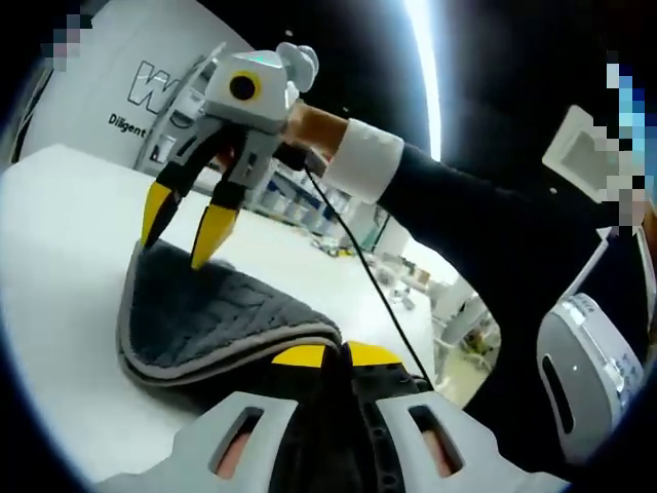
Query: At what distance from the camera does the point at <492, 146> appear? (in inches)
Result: 90.6 in
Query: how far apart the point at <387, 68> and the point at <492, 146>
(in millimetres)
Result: 1844 mm
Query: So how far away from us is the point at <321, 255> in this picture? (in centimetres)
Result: 111.0 cm
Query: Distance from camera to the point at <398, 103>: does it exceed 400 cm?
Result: No
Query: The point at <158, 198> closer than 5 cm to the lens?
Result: No
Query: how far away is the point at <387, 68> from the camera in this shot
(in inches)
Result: 76.6 in
